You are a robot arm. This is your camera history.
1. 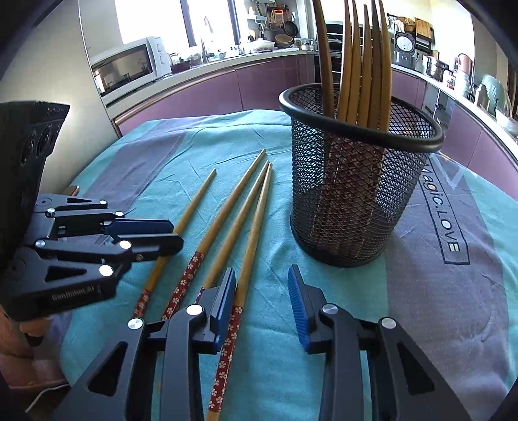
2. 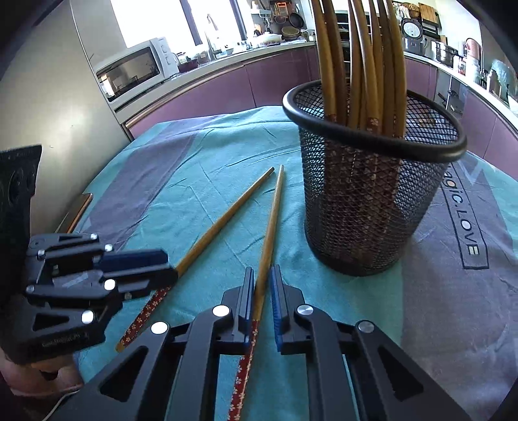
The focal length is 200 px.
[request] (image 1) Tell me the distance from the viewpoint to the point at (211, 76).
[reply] Looks like 73.7cm.
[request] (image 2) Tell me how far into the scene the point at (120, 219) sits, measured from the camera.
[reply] I'd estimate 21.4cm.
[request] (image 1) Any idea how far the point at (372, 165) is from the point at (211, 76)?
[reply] Roughly 99.7cm in a straight line.
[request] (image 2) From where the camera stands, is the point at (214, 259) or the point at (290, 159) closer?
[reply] The point at (214, 259), it seems.
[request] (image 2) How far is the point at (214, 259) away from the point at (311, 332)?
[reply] roughly 10.4cm
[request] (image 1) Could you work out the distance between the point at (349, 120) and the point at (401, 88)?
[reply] 230.4cm
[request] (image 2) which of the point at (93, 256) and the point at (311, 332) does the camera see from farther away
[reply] It's the point at (93, 256).
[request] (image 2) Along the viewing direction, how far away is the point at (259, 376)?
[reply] About 9.2cm.
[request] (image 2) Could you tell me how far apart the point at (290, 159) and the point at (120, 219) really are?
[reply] approx 22.5cm
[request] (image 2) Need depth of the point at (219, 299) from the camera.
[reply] 12.8cm, roughly.
